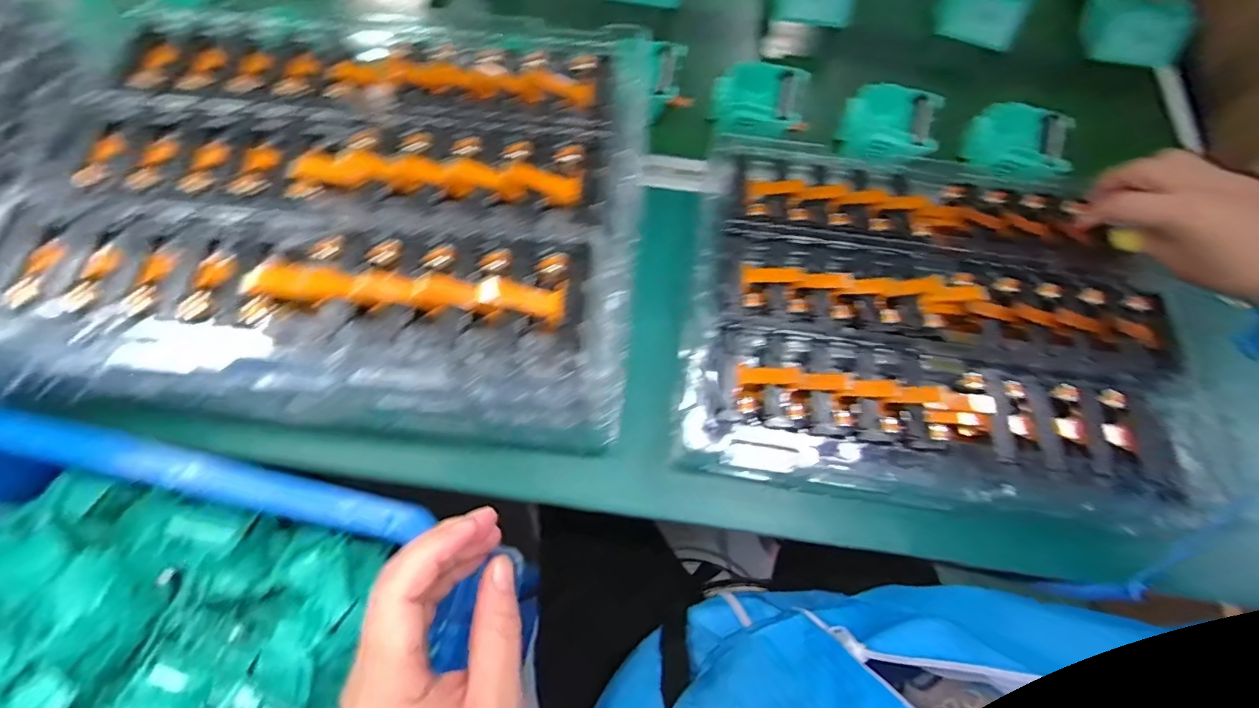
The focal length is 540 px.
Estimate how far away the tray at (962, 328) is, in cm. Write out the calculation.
Opposite edges: (693, 312), (1180, 364)
Physical span: about 39.3 cm
Apparent span = sqrt((1180 - 693)^2 + (364 - 312)^2) = 490 px
Distance = focal length * physical span / apparent span = 540 * 39.3 / 490 = 43.3 cm
